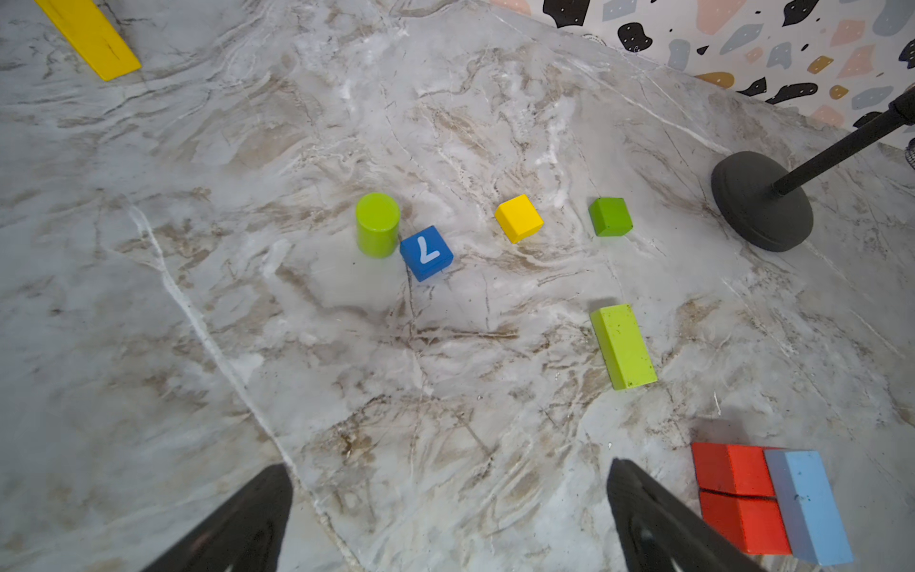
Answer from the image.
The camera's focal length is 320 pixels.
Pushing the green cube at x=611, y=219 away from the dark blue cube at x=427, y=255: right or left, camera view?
right
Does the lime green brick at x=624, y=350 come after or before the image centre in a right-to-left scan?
before
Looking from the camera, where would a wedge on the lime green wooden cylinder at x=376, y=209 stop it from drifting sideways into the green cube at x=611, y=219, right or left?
right
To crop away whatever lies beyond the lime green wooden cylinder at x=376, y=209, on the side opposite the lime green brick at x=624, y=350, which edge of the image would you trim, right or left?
left
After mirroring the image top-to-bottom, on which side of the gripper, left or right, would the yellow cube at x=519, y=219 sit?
right
